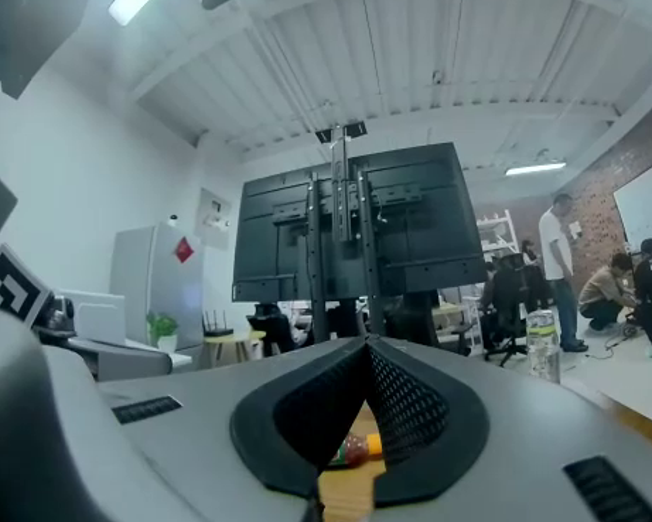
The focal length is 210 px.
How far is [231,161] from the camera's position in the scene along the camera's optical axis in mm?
2618

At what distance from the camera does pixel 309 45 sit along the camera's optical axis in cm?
132.2

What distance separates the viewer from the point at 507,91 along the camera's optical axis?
1.417 m

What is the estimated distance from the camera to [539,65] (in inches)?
37.33

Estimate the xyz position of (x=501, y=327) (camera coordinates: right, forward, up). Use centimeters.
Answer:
(177.5, 174.7, -76.8)

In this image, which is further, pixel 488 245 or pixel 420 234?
pixel 488 245

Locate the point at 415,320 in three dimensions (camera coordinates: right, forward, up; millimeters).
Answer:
(628, 1446, -446)

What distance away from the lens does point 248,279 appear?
1.111 metres

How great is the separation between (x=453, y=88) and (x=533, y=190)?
3.314m

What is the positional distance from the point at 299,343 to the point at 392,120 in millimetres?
2961

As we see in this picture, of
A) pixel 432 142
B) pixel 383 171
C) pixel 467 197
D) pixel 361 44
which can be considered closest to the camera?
pixel 467 197

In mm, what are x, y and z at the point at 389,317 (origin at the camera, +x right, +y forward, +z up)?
(508, 1694, -476)

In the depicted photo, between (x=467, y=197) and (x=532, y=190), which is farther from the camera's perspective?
(x=532, y=190)

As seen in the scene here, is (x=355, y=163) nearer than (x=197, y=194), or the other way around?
(x=355, y=163)

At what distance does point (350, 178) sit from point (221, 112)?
2.200m

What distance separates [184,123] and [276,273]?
252.5 cm

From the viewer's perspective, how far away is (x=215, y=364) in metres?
1.916

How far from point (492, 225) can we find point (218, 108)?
177.48 inches

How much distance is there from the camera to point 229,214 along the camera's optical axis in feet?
8.390

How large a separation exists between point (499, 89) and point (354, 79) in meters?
1.724

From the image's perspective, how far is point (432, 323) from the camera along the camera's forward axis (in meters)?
1.364

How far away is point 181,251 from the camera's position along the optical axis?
1.569m

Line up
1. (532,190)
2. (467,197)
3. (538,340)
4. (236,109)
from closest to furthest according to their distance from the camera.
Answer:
(538,340) < (467,197) < (236,109) < (532,190)
